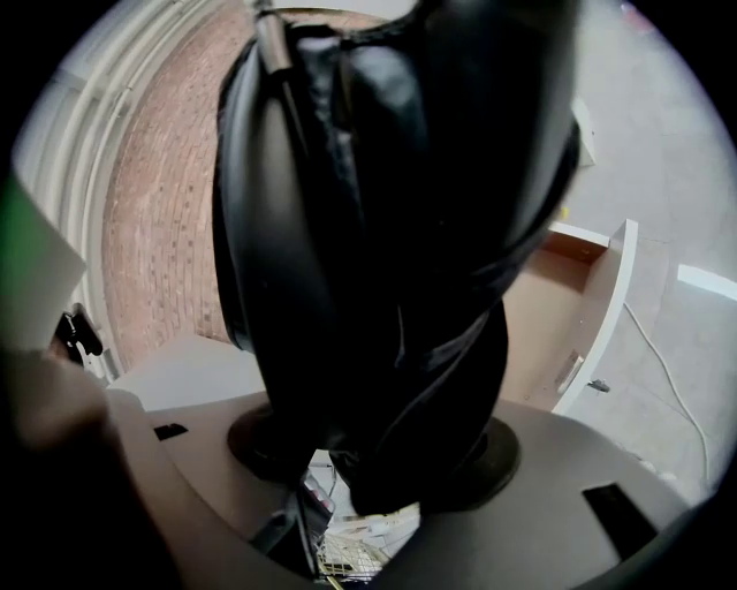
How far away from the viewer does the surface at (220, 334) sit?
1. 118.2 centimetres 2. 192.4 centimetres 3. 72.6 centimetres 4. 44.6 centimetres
3
